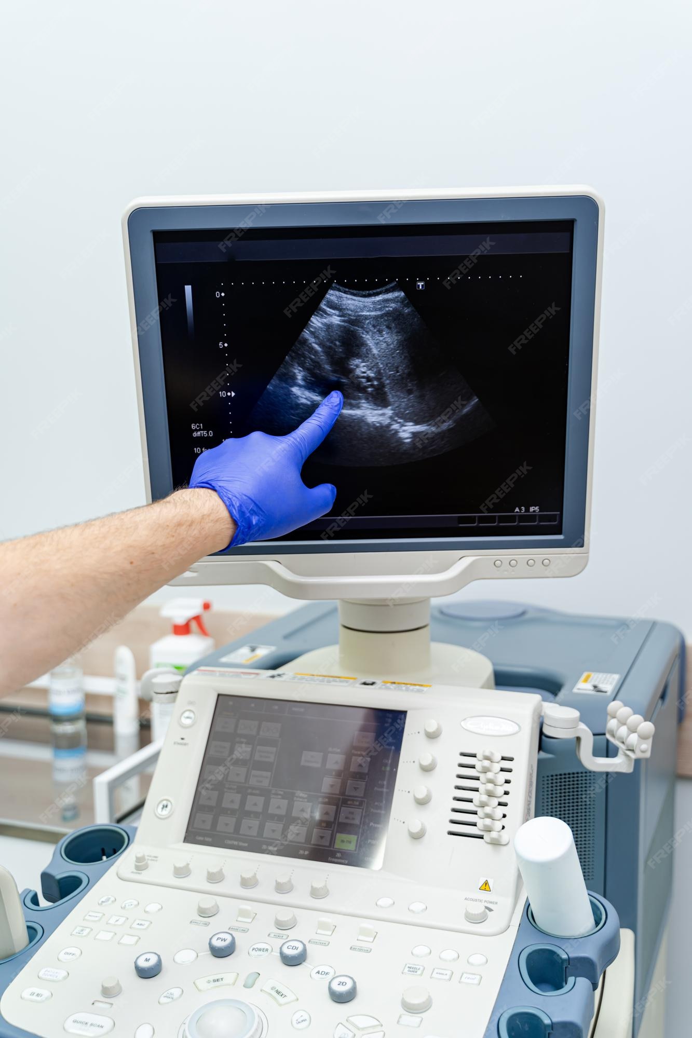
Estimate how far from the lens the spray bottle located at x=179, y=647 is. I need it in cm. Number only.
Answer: 170.9
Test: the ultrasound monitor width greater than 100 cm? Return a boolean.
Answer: False
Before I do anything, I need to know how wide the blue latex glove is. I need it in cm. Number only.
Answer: 9.8
